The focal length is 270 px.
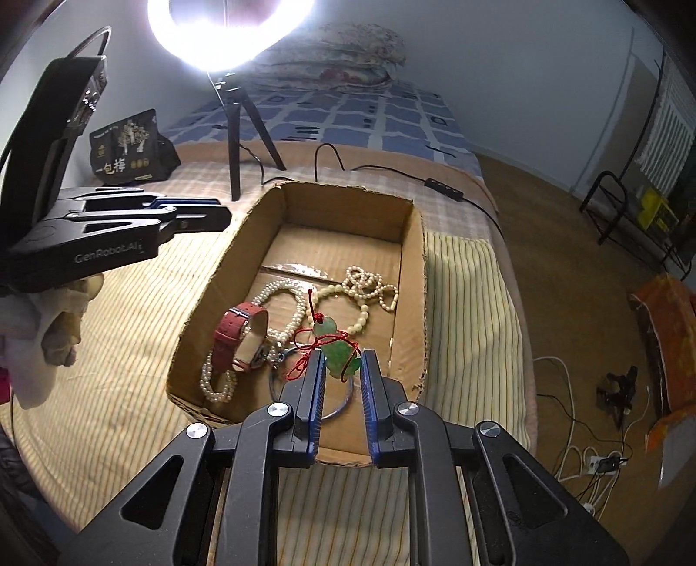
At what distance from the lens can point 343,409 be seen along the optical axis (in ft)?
0.670

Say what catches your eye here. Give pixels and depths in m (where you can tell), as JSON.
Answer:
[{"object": "black bag", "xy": [130, 148]}, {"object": "red-strap watch", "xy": [242, 326], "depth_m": 0.183}, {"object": "pearl necklace", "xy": [282, 296]}, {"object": "green jade pendant", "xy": [334, 344], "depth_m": 0.121}, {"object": "cream bead bracelet", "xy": [368, 284]}, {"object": "open cardboard box", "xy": [418, 270], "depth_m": 0.234}]

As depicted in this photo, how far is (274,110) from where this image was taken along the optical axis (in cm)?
67.8

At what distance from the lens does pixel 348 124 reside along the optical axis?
62.2cm

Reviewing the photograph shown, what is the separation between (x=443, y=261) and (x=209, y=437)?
30.3 centimetres

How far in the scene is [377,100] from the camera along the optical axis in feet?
2.672

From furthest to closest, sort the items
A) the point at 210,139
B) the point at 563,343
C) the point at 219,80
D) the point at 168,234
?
the point at 563,343 > the point at 210,139 > the point at 219,80 > the point at 168,234

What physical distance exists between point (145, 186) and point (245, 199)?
26.3 cm

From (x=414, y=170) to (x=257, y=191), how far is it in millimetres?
284

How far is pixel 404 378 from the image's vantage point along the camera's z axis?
0.643ft

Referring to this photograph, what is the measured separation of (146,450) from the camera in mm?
165

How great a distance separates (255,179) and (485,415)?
18.07 inches

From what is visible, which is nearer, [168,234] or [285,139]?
[168,234]

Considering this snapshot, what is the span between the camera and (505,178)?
1197 millimetres

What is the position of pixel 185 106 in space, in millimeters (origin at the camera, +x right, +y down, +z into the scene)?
(-600, -699, 716)

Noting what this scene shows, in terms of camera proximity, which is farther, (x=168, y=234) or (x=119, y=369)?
(x=119, y=369)

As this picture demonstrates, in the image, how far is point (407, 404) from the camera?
0.264 feet

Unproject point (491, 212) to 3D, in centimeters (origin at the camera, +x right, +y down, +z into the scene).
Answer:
(26.6, -13.7, 41.1)
